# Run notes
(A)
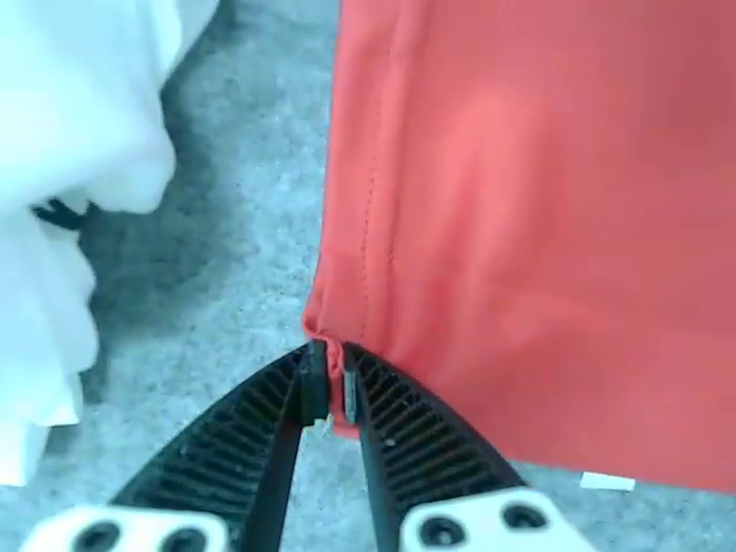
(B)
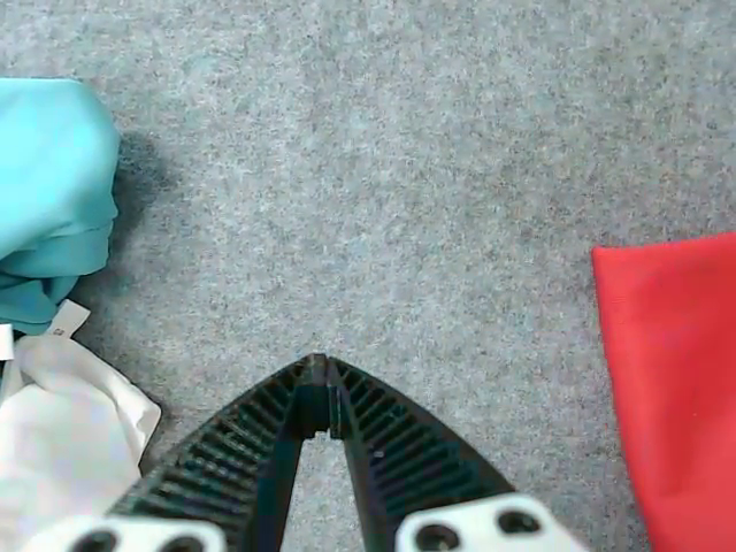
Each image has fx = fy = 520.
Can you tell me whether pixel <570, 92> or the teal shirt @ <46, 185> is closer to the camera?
The teal shirt @ <46, 185>.

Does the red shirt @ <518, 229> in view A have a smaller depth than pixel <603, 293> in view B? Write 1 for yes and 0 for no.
1

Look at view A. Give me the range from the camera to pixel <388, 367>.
11.4 cm.

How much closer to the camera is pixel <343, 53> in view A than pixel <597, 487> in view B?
11.2 cm.

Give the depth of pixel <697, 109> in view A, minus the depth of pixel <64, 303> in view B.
-11.6 cm.

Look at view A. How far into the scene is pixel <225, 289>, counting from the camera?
13.5 cm.

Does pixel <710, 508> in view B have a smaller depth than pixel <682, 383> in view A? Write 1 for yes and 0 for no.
0

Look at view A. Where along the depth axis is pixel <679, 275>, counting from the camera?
12.1 cm.

